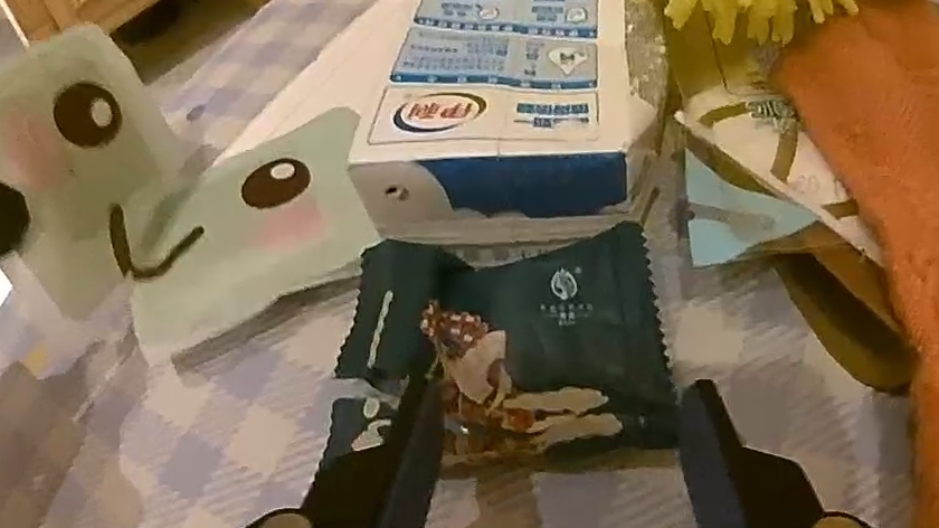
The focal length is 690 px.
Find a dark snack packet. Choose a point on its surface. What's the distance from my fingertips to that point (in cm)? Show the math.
Where the fingertips would meet: at (565, 421), depth ≈ 12.9 cm
Dark snack packet: at (547, 350), depth ≈ 14.2 cm
Forward = object depth - fingertip depth = 14.2 - 12.9 = 1.3 cm
Right of the fingertips ≈ -0.4 cm
Down from the fingertips ≈ -1.2 cm
Straight-line distance = √(forward² + right² + down²) = √(1.3² + (-0.4)² + (-1.2)²) = 1.8 cm
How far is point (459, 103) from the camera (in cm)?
15.9
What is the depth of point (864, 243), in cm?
13.6
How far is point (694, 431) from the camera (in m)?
0.109
